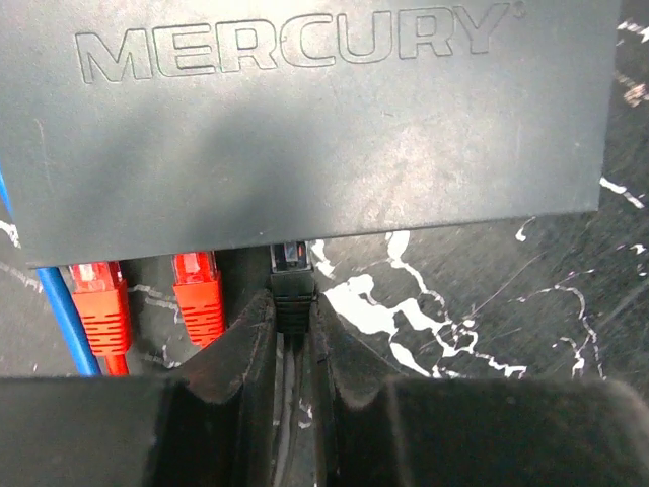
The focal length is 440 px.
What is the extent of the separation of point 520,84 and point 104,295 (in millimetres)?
126

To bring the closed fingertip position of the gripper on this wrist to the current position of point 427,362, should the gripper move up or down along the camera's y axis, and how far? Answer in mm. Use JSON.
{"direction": "down", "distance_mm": 25}

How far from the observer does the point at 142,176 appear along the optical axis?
0.349ft

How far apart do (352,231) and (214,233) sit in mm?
36

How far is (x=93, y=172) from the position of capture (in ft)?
0.343

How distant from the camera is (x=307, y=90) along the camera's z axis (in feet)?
0.347

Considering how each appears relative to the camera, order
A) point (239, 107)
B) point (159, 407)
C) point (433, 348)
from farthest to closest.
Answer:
point (433, 348) > point (239, 107) > point (159, 407)

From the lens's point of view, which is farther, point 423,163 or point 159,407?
point 423,163

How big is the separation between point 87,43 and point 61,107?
0.63 inches

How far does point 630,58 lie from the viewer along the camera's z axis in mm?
144

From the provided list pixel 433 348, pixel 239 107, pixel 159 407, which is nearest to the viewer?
pixel 159 407

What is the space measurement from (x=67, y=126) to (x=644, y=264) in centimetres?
19.3

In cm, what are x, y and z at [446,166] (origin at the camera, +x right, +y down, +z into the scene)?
(3.1, -2.0, 11.4)

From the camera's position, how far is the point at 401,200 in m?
0.116

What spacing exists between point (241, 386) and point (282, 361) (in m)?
0.079

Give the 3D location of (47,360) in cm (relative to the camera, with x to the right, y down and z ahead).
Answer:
(-9.5, 4.0, 14.4)

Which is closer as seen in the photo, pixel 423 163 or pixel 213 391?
pixel 213 391

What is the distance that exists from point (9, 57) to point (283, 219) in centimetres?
7.4

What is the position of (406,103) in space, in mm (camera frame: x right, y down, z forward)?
(20, -34, 109)

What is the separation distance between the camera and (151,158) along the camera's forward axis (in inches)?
4.16

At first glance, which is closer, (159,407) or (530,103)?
(159,407)

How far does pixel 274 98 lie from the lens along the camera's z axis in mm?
105

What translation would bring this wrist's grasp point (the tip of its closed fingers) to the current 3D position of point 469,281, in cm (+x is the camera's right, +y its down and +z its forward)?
(6.2, -0.6, 0.9)

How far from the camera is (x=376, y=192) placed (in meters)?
0.114

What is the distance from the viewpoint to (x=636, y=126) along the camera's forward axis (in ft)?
0.494

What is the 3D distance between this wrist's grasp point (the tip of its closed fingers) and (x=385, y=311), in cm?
3.4

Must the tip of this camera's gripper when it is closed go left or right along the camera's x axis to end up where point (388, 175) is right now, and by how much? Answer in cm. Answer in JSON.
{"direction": "right", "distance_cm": 2.7}
